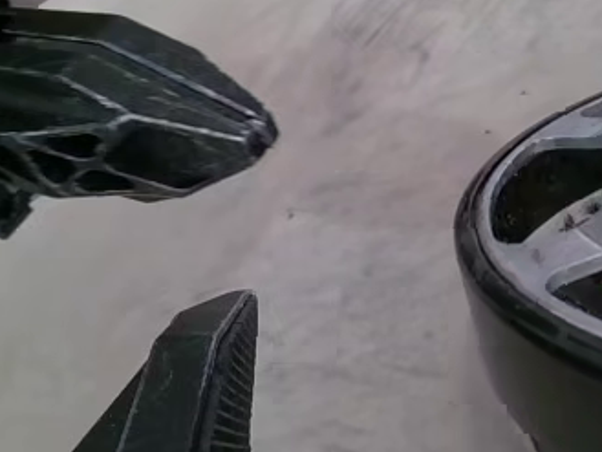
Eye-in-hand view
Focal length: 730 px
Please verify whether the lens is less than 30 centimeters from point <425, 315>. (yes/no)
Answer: yes
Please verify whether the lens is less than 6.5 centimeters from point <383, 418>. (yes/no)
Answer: no
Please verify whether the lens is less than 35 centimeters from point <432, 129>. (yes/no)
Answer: yes
